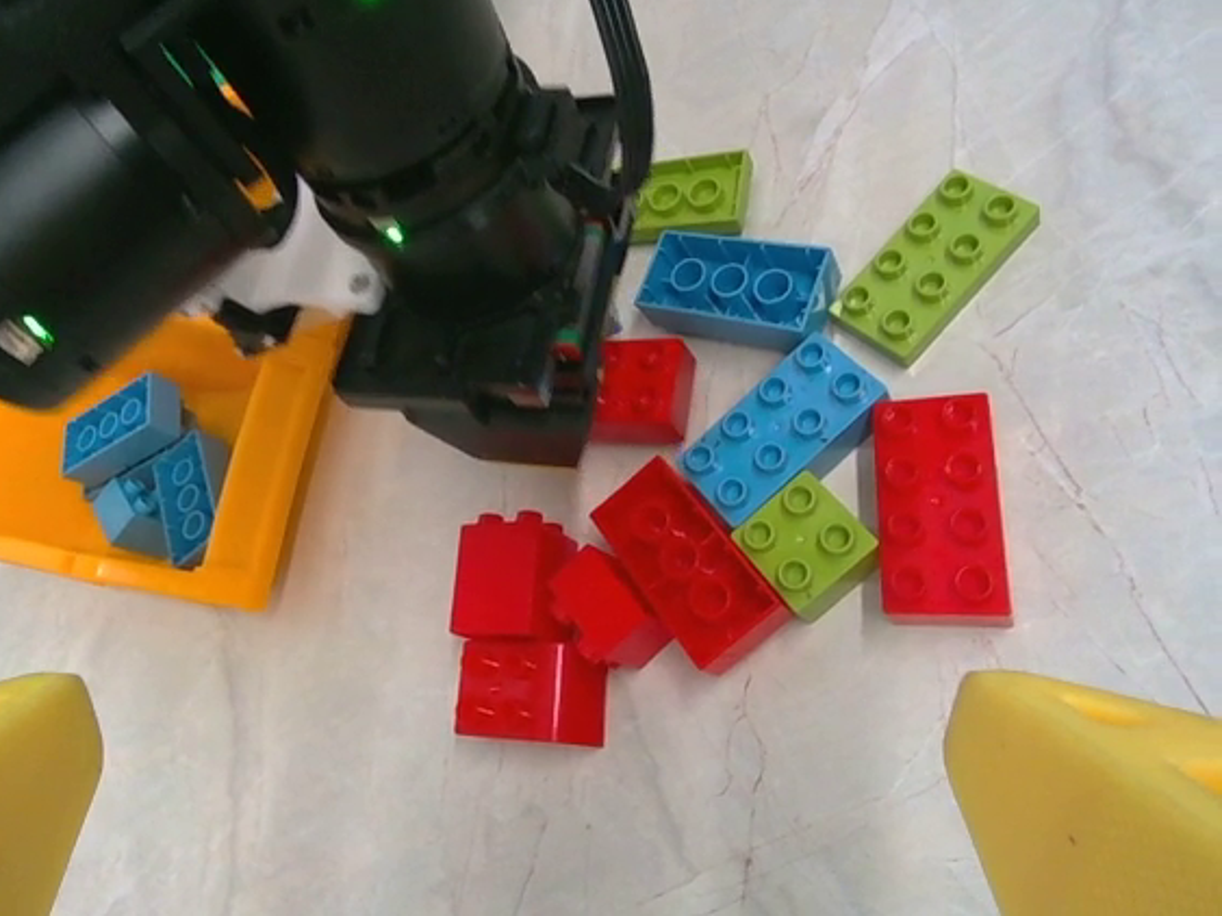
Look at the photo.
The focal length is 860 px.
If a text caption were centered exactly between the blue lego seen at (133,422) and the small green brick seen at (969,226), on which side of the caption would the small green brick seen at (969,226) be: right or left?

Right

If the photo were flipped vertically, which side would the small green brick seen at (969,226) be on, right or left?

Right

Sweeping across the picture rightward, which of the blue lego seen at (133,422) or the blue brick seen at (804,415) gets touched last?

The blue brick

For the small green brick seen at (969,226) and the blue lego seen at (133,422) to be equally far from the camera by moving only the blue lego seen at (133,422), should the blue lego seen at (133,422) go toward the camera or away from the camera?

Toward the camera

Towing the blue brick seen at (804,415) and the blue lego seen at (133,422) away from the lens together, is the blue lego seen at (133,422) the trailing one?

No

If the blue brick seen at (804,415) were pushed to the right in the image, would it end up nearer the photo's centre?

No

